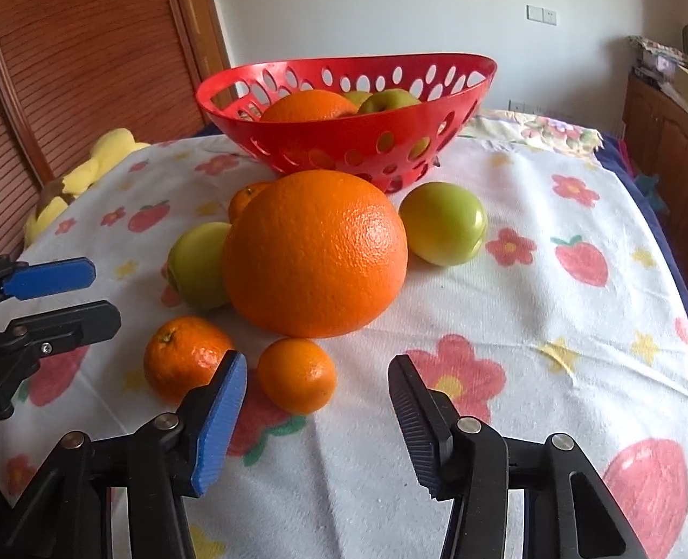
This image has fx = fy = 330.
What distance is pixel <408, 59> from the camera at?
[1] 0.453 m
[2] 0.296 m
2
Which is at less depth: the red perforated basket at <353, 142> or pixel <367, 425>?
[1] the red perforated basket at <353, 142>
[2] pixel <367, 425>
2
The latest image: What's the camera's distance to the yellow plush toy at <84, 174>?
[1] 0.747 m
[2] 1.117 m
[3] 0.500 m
3
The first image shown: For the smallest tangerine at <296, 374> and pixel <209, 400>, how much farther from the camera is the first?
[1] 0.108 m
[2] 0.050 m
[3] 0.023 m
2
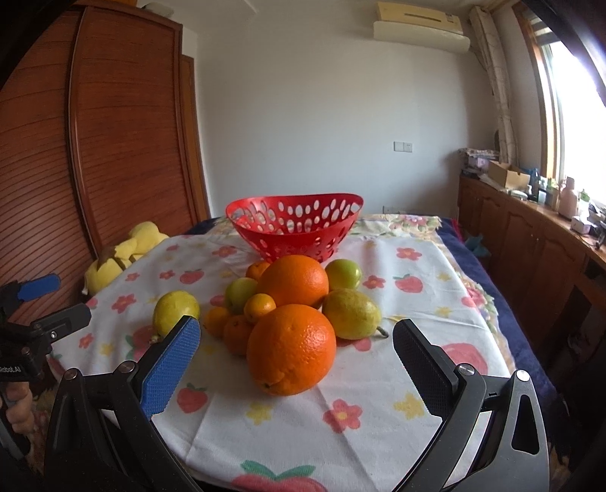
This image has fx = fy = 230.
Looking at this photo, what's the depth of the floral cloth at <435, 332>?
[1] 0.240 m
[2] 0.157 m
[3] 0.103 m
1
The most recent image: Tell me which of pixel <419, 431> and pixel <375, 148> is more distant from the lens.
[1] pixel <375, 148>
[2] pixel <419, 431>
1
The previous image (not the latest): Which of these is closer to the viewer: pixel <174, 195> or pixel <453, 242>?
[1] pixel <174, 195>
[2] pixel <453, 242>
2
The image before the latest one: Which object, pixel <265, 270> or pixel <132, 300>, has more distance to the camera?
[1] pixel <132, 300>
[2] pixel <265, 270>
1
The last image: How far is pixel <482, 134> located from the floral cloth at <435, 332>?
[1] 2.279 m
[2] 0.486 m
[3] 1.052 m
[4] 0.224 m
1
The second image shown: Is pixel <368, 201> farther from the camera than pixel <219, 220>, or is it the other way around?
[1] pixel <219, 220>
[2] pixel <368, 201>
2
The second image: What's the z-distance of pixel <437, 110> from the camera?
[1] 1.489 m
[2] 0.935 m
1
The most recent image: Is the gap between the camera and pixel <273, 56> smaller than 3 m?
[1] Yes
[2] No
1
